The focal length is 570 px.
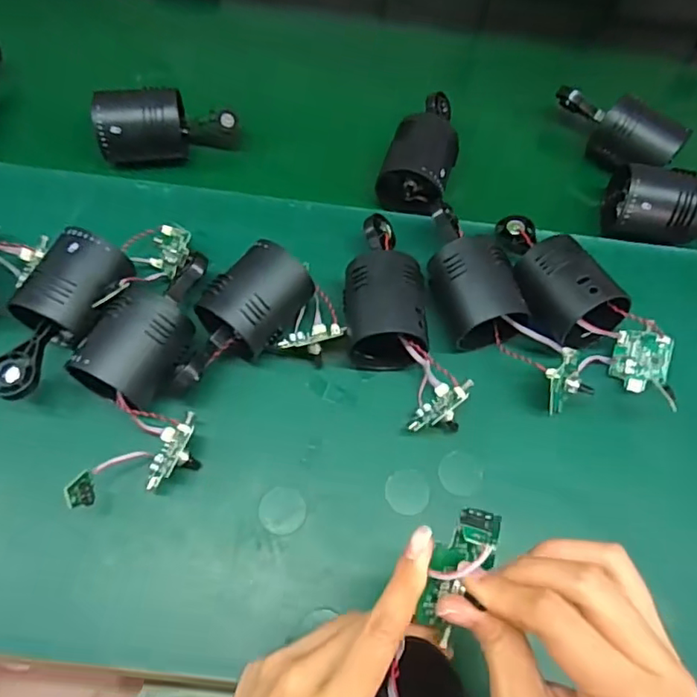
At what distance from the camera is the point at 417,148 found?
456mm

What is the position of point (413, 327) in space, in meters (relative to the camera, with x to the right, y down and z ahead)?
(0.043, -0.014, 0.377)

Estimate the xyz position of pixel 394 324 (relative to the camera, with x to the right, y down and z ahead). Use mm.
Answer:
(30, -16, 375)

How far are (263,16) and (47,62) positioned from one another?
1.267ft

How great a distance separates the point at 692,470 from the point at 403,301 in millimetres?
233

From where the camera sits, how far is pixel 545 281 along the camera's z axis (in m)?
0.395

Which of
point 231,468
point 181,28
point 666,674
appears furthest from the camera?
point 181,28

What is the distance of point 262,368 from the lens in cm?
40.9

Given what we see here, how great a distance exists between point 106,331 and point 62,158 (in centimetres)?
89.8

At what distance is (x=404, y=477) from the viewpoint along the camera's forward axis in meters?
0.381

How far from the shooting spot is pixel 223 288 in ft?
1.219

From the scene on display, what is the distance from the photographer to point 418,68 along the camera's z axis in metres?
0.999

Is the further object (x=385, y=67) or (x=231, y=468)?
(x=385, y=67)

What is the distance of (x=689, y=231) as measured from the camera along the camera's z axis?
46.3cm

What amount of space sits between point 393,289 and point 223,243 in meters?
0.163

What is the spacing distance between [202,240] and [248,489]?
0.207m

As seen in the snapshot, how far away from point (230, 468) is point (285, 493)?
0.133ft

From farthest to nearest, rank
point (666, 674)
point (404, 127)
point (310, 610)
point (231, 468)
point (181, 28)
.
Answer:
point (181, 28) > point (404, 127) > point (231, 468) > point (310, 610) > point (666, 674)

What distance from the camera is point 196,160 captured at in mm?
1095

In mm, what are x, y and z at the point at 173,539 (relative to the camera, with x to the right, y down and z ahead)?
(-109, 119, 358)

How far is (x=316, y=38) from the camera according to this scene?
100.9 centimetres

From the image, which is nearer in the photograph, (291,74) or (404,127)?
(404,127)

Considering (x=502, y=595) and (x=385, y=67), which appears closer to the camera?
(x=502, y=595)
